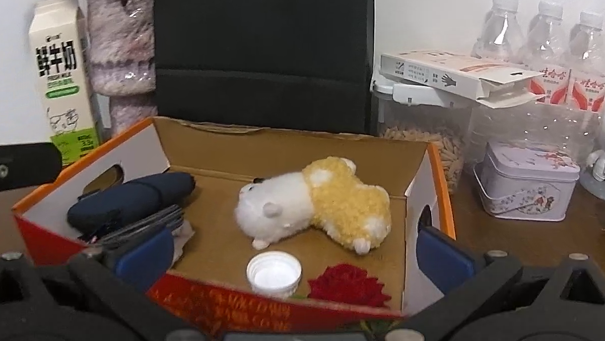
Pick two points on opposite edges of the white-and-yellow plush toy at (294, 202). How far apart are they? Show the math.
Actual size ≈ 12.9 cm
Opposite edges: (238, 200), (389, 207)
Apparent size = √((389 - 238)² + (207 - 200)²) = 151 px
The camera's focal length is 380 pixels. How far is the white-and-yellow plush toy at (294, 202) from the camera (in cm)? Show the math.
Distance = focal length × actual size / apparent size = 380 × 12.9 / 151 = 32.5 cm
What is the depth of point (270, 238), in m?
0.32
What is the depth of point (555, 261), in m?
0.28
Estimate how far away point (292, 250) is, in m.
0.32
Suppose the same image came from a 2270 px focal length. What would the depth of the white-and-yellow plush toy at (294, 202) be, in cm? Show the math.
Distance = focal length × actual size / apparent size = 2270 × 12.9 / 151 = 193.9 cm
